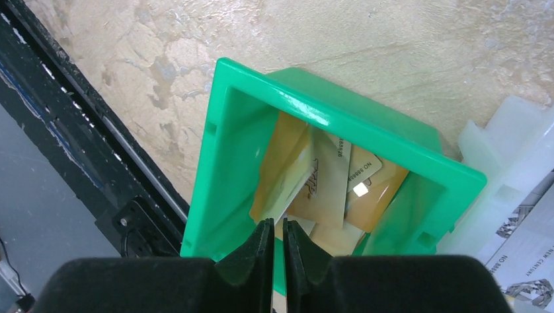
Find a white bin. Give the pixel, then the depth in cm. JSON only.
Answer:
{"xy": [506, 162], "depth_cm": 10.0}

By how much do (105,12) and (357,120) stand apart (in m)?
0.251

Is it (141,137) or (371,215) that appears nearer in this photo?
(371,215)

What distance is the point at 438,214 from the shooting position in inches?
4.45

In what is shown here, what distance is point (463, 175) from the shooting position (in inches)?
4.08

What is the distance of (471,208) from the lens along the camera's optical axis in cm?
10.9

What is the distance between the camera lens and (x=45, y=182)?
1.282 feet

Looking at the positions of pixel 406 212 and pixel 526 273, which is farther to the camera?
pixel 526 273

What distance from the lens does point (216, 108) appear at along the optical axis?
5.46 inches

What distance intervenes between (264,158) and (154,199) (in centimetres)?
16.1

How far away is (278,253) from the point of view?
23.1 cm

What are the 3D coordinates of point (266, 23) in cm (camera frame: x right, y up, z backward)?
(-0.7, 9.0, -19.5)

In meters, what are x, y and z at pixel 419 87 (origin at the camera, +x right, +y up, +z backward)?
(0.086, 0.042, -0.170)

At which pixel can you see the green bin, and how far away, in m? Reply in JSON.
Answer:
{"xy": [222, 162], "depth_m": 0.162}

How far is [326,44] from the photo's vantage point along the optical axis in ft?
0.603

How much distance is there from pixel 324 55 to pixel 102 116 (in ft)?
0.811

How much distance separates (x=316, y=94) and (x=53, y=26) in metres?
0.287

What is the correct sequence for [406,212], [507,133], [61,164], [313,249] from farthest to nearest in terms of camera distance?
[61,164] → [406,212] → [507,133] → [313,249]

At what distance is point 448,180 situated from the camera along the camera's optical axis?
0.107 meters
